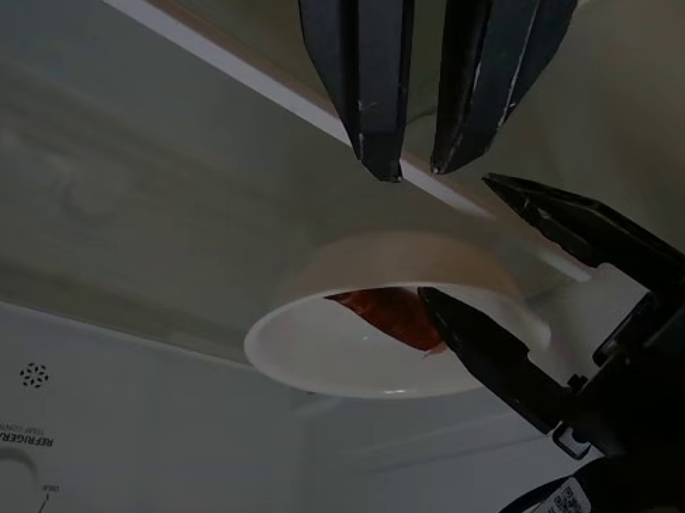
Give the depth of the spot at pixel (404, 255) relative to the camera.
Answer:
The spot at pixel (404, 255) sits about 220 mm away.
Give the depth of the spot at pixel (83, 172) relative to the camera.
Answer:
The spot at pixel (83, 172) sits about 422 mm away.
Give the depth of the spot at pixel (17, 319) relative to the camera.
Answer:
The spot at pixel (17, 319) sits about 349 mm away.
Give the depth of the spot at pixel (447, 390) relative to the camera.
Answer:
The spot at pixel (447, 390) sits about 314 mm away.
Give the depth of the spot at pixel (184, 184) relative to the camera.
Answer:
The spot at pixel (184, 184) sits about 473 mm away.
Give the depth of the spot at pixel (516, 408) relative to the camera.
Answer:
The spot at pixel (516, 408) sits about 213 mm away.
